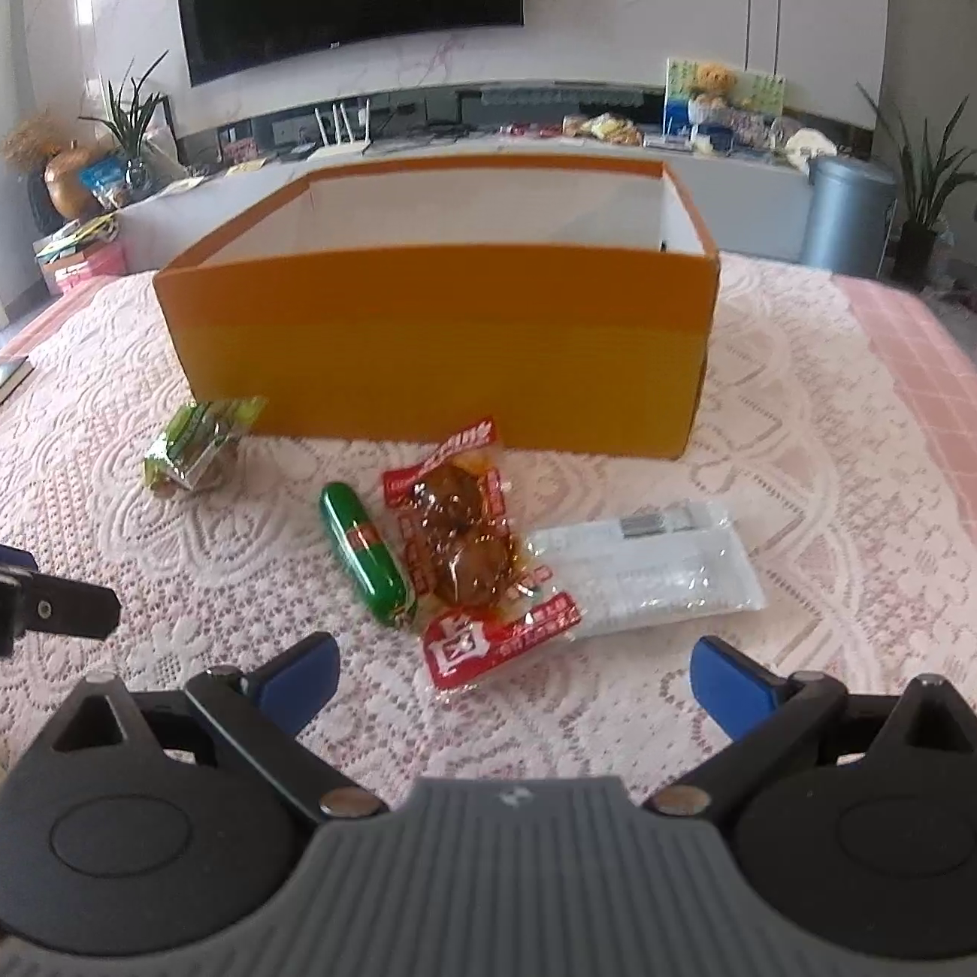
[request] I want a half-size crop that includes the part of the grey bin @ (849,215). Which half do I discard, right or left?
[reply] left
[request] To find the grey bin @ (849,215) in a copy of this photo rotated 180 degrees, should you look on the left or right?
[reply] left
